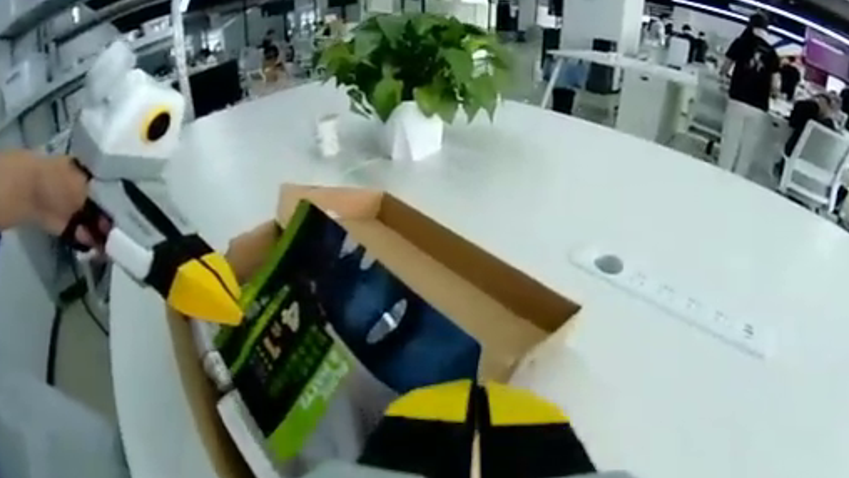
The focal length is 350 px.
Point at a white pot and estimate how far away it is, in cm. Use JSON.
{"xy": [413, 134], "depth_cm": 66.3}
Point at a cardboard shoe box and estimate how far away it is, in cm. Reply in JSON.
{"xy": [460, 288], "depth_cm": 36.5}
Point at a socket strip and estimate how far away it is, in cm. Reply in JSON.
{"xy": [599, 263], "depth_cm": 44.0}
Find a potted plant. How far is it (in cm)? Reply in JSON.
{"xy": [408, 71], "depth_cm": 56.6}
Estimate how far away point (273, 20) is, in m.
4.930
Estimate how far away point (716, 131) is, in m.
2.351
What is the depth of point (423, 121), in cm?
66.0
